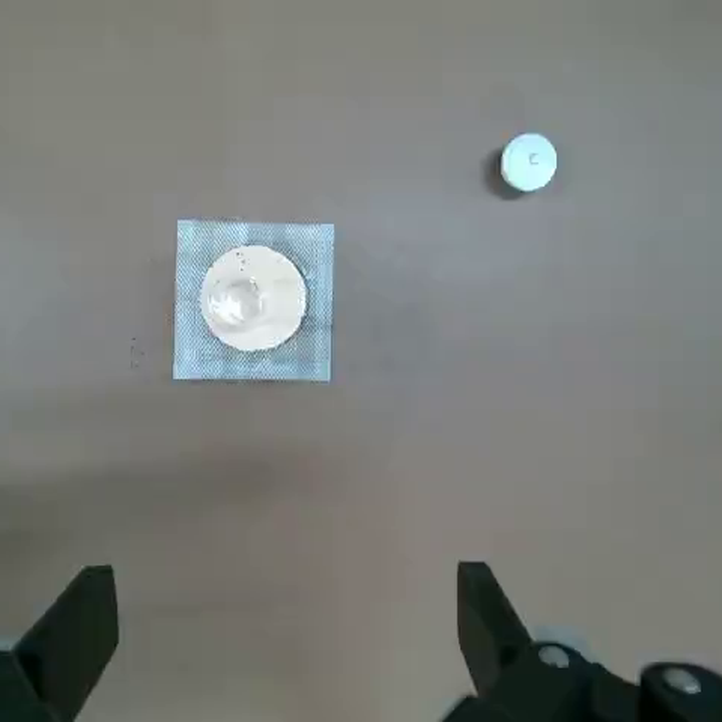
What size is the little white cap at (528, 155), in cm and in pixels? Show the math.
Physical size ≈ 5.2 cm
Opposite edges: (528, 134), (528, 191)
Size in the image = 191 - 134 = 57 px
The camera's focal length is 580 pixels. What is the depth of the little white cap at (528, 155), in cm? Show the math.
Depth = focal length * physical size / size in the image = 580 * 5.2 / 57 = 52.9 cm
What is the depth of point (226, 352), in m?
0.467
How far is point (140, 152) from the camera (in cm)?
57.7
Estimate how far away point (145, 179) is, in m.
0.579
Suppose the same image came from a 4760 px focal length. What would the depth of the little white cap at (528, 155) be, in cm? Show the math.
Depth = focal length * physical size / size in the image = 4760 * 5.2 / 57 = 434.2 cm
